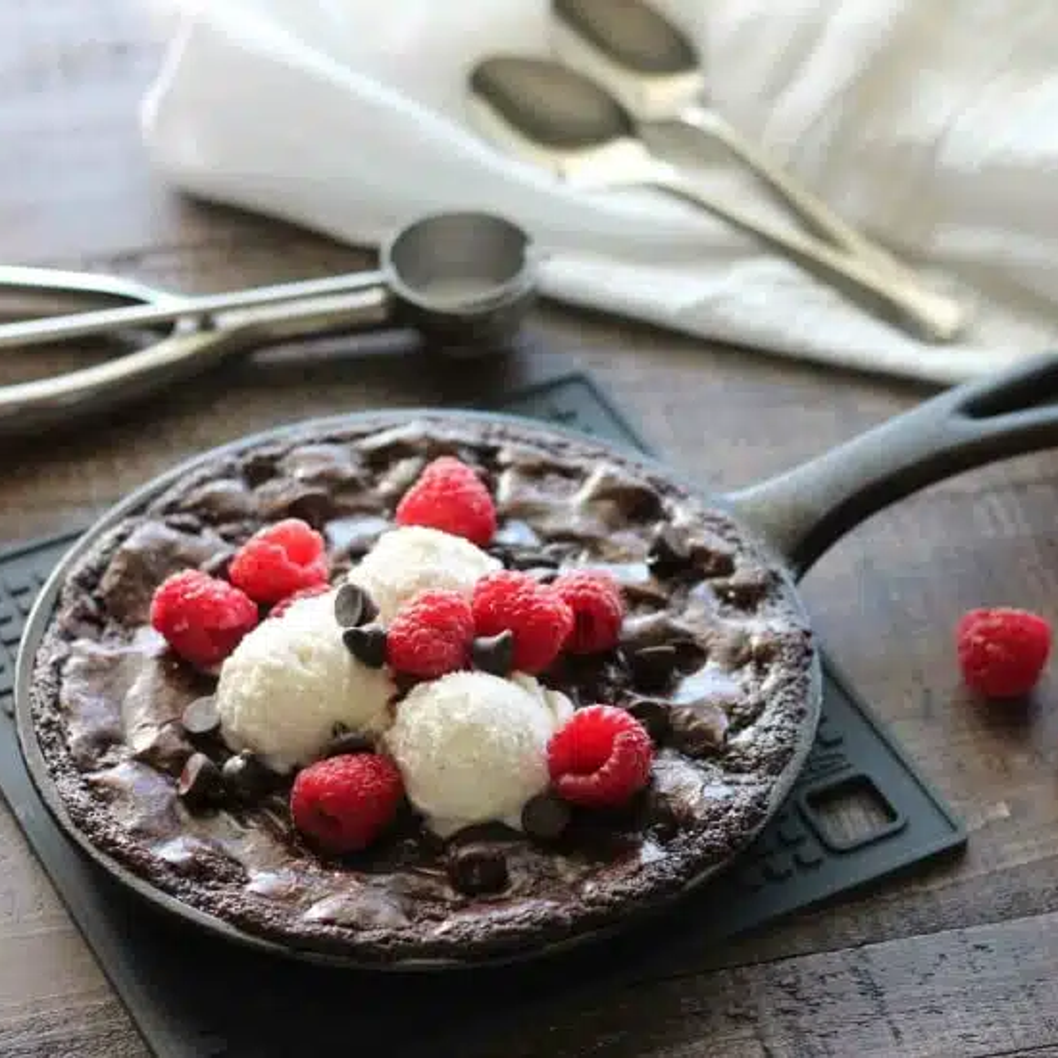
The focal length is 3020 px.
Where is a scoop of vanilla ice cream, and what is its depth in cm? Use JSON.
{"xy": [474, 749], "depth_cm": 63.4}
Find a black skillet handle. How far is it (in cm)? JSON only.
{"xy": [941, 447], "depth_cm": 72.0}
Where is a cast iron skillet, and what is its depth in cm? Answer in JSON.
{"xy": [770, 524], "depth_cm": 70.8}
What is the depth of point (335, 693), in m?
0.645
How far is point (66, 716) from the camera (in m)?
0.655
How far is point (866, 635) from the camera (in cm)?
72.3
